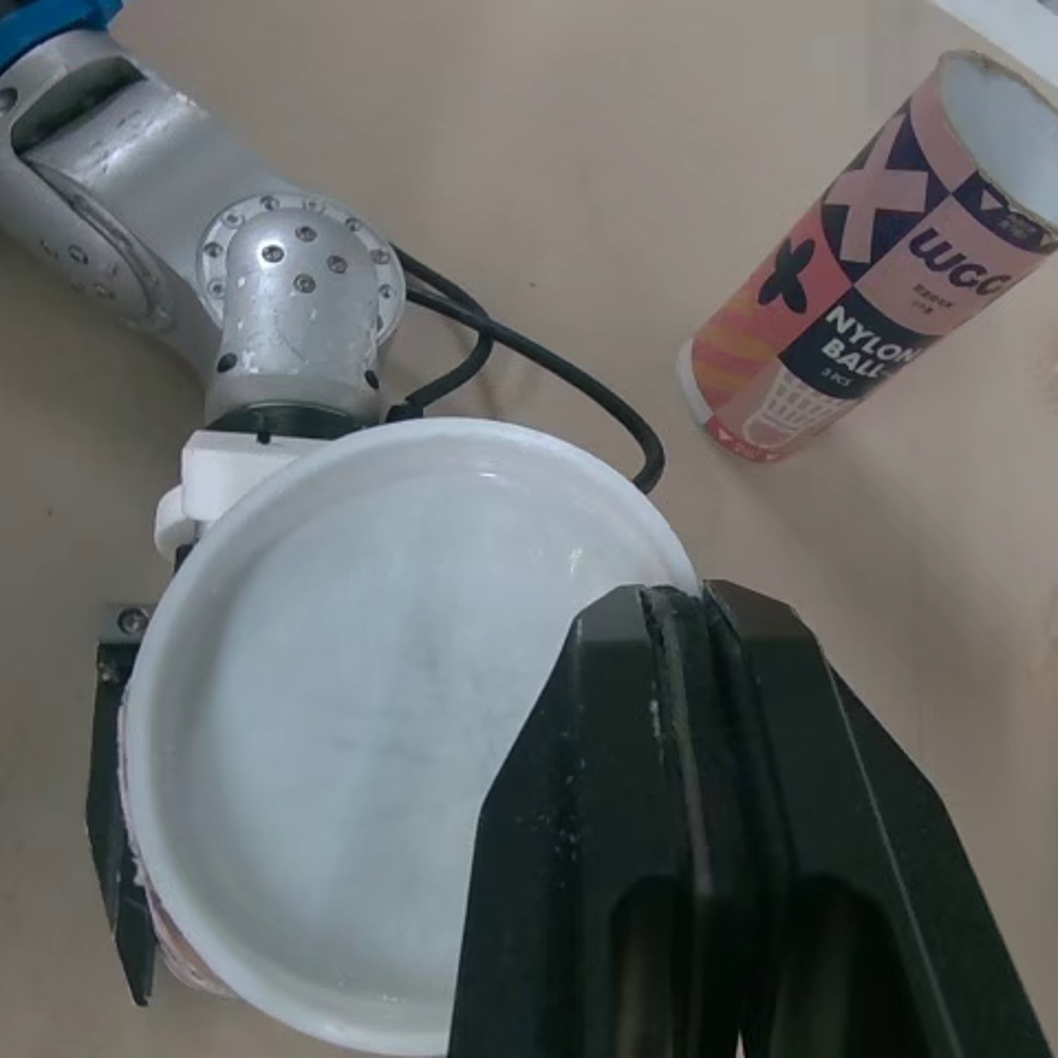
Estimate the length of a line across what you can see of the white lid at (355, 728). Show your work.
True size ≈ 6.6 cm
Opposite edges: (220, 976), (520, 429)
Apparent size = √((520 − 220)² + (976 − 429)²) = 624 px
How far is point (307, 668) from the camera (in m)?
0.101
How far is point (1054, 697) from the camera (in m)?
0.384
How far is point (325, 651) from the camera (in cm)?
10.2
